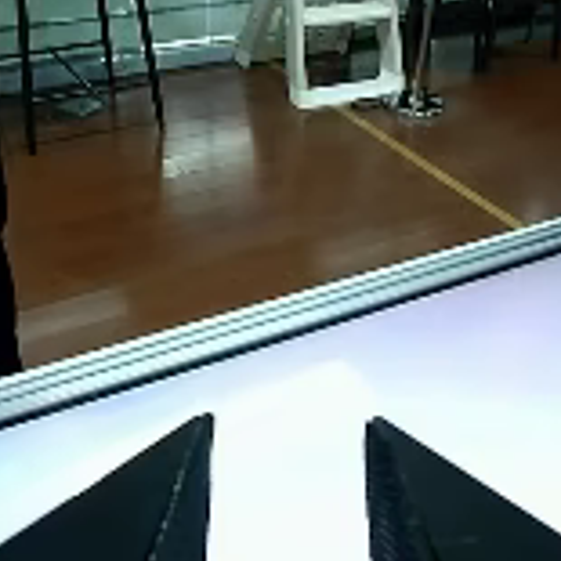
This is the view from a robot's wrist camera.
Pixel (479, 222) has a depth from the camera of 9ft.
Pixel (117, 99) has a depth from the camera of 12ft.
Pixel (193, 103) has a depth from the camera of 12ft.
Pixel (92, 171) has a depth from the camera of 10ft.
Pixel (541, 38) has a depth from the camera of 15ft.
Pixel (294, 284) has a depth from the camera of 8ft.
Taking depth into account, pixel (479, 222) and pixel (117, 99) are 5ft apart.
